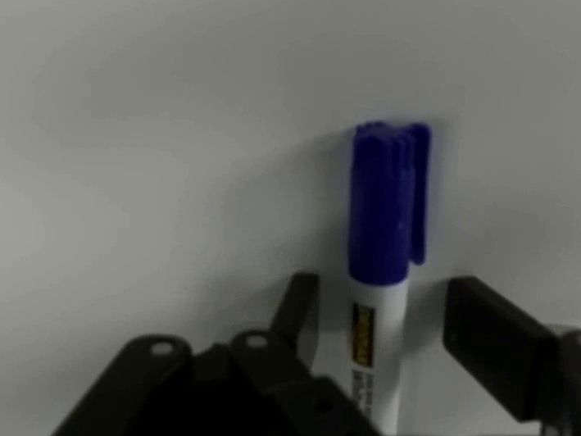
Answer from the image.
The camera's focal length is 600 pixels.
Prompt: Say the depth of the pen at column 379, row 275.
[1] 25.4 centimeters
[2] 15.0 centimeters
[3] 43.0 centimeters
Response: [2] 15.0 centimeters

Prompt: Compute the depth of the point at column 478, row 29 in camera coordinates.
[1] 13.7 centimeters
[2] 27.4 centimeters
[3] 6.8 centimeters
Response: [1] 13.7 centimeters

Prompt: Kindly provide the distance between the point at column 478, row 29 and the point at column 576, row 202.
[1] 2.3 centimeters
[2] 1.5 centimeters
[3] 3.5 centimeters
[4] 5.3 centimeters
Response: [4] 5.3 centimeters

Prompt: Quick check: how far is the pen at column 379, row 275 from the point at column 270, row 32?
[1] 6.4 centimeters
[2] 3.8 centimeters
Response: [1] 6.4 centimeters

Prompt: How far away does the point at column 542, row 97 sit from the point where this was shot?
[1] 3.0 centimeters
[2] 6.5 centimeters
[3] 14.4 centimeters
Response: [3] 14.4 centimeters

